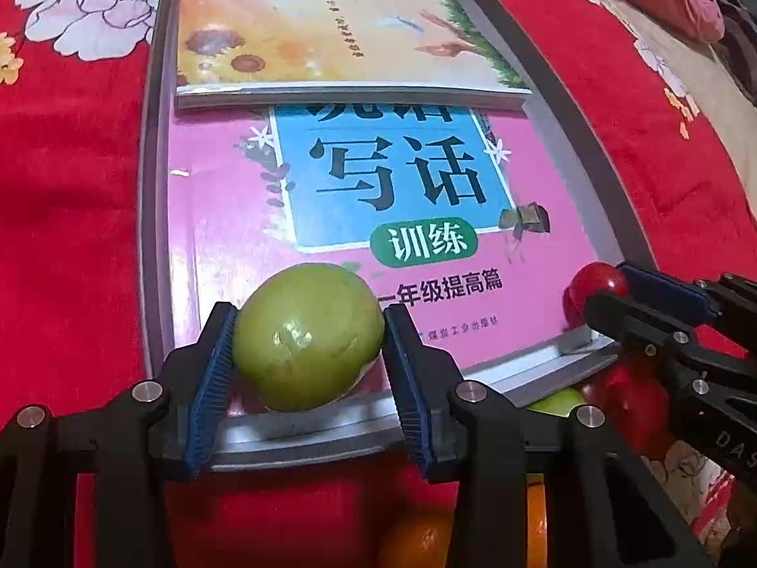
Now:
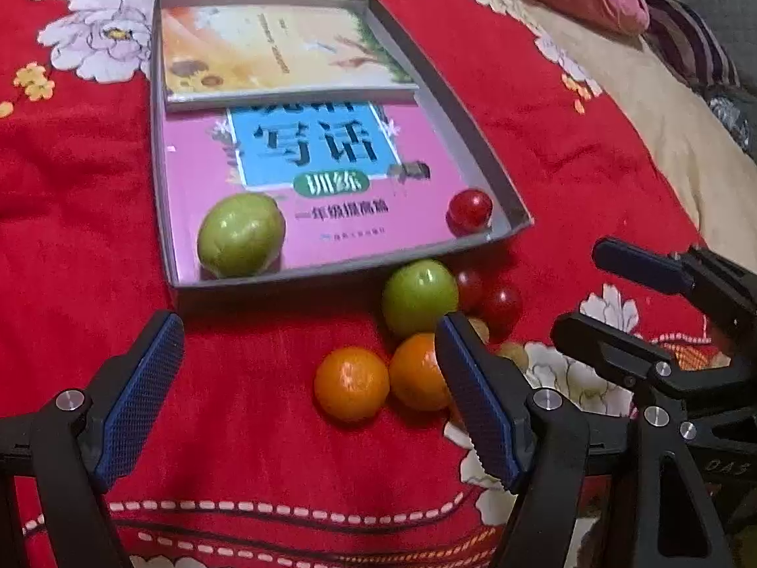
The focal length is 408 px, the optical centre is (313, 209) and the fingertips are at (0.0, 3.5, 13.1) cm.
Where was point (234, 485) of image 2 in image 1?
out of view
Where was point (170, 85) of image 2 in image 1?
[184, 69]
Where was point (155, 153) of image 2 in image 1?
[150, 181]
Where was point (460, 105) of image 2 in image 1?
[586, 126]
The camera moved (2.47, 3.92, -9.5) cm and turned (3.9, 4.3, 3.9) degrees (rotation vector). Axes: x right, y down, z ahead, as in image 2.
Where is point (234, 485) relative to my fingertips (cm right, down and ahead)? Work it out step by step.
Match in image 1: out of view, so can't triangulate
Estimated depth ~ 15.5 cm
Right of the camera ~ -3.7 cm
Down from the camera ~ 12.8 cm
Offset = (right, down, depth) - fingertips = (-3.7, 12.8, 15.5) - (0.0, 3.5, 13.1) = (-3.7, 9.3, 2.4) cm
Between the fingers? no
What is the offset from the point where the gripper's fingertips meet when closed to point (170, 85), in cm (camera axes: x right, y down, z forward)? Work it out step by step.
Match in image 1: (184, 69)
Lens distortion: too large to triangulate
Estimated depth ~ 26.9 cm
Right of the camera ~ -10.2 cm
Down from the camera ~ -8.8 cm
Offset = (right, down, depth) - fingertips = (-10.2, -8.8, 26.9) - (0.0, 3.5, 13.1) = (-10.2, -12.3, 13.8) cm
Between the fingers? no
